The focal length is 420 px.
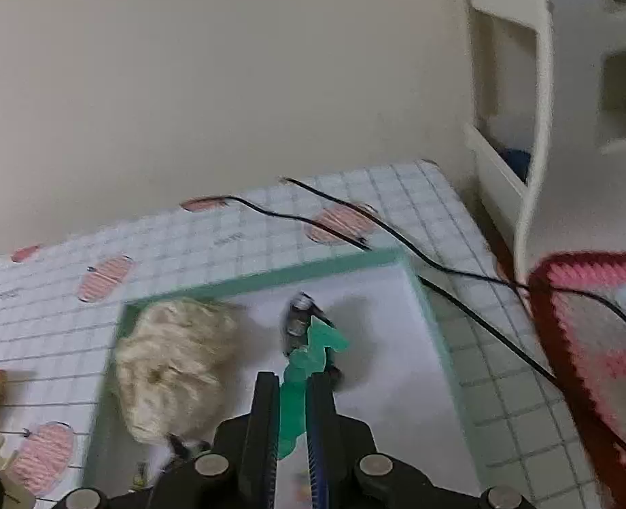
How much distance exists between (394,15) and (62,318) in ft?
1.71

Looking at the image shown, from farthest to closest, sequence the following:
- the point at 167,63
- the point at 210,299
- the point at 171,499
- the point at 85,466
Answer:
the point at 167,63, the point at 210,299, the point at 85,466, the point at 171,499

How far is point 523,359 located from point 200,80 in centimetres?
47.4

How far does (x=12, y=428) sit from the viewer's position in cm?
26.8

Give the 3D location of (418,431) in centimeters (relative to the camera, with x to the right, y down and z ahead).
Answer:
(6.4, 10.4, 22.5)

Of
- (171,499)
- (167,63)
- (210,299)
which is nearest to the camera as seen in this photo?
(171,499)

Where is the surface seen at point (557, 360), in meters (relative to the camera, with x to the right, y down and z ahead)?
(0.169, 0.071, 0.243)

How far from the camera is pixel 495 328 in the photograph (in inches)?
10.74

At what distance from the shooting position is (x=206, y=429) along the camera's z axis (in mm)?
248

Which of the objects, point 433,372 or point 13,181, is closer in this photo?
point 433,372

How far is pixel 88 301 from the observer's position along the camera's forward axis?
15.12 inches

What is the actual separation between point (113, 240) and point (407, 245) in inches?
13.52

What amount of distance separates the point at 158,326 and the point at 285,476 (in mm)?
142

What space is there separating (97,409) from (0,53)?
507mm

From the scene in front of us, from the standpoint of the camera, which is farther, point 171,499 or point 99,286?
point 99,286

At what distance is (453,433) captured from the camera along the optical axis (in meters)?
0.22

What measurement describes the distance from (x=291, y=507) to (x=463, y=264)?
22.7 cm

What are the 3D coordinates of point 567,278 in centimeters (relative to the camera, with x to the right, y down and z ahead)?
(20.1, 1.8, 28.3)

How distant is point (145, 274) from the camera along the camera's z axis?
0.40 meters

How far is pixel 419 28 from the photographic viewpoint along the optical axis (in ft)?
1.52

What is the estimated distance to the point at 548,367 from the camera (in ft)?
0.78

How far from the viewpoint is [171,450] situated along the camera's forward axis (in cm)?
23.4

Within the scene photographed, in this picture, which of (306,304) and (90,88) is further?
(90,88)
